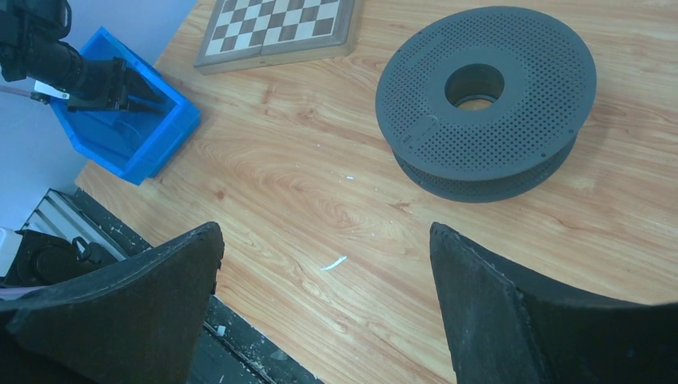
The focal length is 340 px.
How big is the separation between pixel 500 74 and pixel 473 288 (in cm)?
29.7

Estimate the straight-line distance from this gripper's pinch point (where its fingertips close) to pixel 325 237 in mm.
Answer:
262

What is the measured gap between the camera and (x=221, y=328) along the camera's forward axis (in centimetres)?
43.1

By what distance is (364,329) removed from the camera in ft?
1.163

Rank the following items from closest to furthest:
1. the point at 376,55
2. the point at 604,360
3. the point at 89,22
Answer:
1. the point at 604,360
2. the point at 376,55
3. the point at 89,22

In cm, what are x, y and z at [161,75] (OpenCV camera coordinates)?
(-33.6, -22.2, 65.9)

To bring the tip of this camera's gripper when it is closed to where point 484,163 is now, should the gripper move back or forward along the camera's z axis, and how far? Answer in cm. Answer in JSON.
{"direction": "forward", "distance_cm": 15.4}

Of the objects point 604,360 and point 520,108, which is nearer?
point 604,360

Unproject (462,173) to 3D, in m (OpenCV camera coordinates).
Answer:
(0.114, -0.015, 0.309)

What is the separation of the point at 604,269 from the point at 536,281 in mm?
290

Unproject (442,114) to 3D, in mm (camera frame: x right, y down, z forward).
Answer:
(105, -74, 335)

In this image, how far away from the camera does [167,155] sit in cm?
54.1

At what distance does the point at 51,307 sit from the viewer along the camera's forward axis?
0.062 meters

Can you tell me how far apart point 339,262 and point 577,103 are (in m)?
0.275

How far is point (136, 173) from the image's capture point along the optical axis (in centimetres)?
51.5

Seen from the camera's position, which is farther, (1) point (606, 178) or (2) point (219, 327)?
(2) point (219, 327)

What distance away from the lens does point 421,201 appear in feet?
1.250

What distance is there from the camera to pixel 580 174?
1.085 ft

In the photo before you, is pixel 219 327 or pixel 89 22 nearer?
pixel 219 327

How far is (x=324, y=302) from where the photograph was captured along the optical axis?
1.250 feet

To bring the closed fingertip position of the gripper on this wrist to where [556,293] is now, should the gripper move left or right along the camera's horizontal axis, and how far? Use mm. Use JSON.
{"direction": "right", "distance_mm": 52}

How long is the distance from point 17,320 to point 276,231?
1.260 ft

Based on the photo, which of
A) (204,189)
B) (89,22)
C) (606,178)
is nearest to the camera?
(606,178)

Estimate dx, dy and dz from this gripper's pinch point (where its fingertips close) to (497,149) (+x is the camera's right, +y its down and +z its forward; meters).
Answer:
(0.150, -0.054, 0.154)

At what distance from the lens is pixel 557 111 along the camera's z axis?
0.971ft

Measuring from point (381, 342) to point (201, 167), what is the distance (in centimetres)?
36.6
